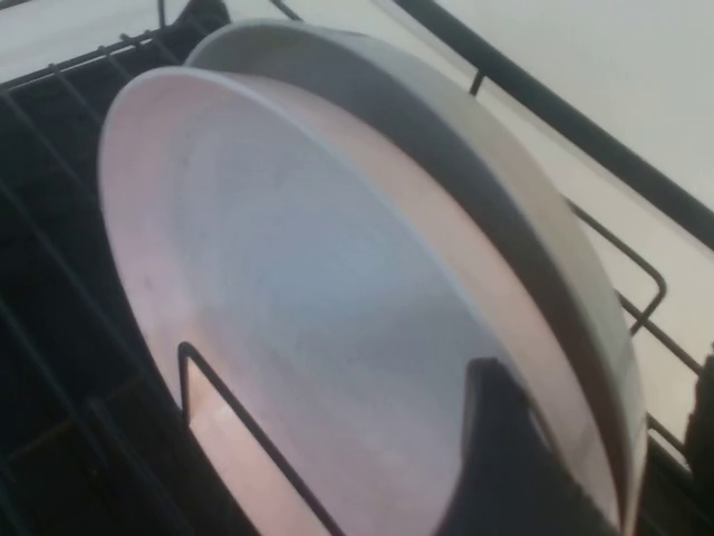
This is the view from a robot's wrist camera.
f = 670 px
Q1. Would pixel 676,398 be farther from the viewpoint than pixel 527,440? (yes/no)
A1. Yes

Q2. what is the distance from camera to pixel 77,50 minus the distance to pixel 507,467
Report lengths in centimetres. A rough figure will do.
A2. 35 centimeters

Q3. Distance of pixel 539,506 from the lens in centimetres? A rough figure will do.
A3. 6 centimeters

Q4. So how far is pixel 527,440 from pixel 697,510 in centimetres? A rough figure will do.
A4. 25 centimeters

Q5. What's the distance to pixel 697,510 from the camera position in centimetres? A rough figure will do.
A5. 29 centimeters

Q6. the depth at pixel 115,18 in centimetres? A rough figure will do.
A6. 42 centimeters

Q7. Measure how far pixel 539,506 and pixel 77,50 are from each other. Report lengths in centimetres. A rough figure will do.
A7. 43 centimeters

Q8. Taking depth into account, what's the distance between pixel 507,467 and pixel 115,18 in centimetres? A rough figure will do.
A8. 42 centimeters

